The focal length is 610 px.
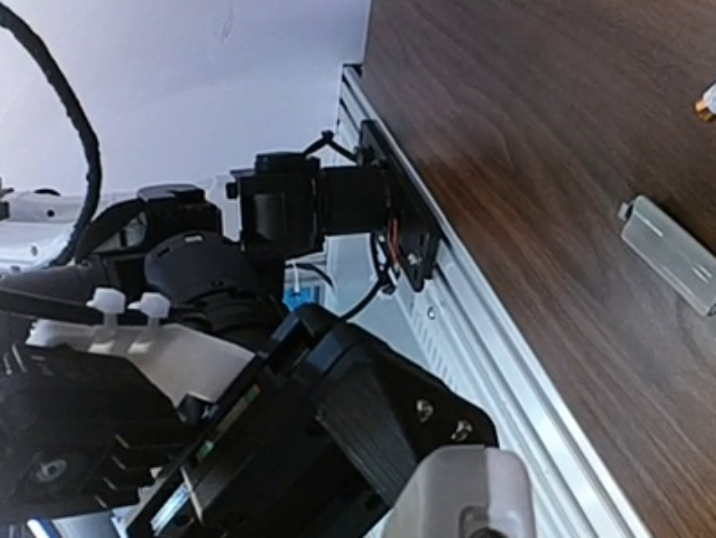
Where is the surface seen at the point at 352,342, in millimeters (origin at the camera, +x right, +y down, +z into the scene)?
(-1, 18, 152)

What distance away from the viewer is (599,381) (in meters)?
0.290

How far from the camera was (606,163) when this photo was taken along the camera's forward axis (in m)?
0.268

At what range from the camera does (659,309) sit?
0.244m

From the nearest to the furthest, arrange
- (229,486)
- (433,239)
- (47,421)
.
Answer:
1. (47,421)
2. (229,486)
3. (433,239)

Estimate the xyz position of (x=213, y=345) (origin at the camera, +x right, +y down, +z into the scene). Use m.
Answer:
(-0.046, 0.024, 0.190)

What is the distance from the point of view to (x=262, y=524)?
17.1 cm

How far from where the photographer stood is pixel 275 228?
1.601 ft

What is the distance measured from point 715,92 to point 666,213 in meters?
0.057

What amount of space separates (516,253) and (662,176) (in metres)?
0.137

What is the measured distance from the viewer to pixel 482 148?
38.9 centimetres

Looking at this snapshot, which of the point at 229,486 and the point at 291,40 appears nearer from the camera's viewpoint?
the point at 229,486

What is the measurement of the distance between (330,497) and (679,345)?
157mm

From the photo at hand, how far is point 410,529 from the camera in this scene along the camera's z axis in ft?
0.242

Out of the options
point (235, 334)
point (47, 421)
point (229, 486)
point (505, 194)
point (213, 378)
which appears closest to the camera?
point (47, 421)

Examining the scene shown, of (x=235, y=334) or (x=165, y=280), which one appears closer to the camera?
(x=235, y=334)

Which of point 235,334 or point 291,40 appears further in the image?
point 291,40

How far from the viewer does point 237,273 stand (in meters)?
0.234

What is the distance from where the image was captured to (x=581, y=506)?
0.313m

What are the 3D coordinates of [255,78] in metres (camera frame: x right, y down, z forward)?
(-0.119, -0.212, 0.664)

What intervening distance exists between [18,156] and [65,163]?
0.198ft

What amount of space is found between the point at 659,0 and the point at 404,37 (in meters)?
0.308
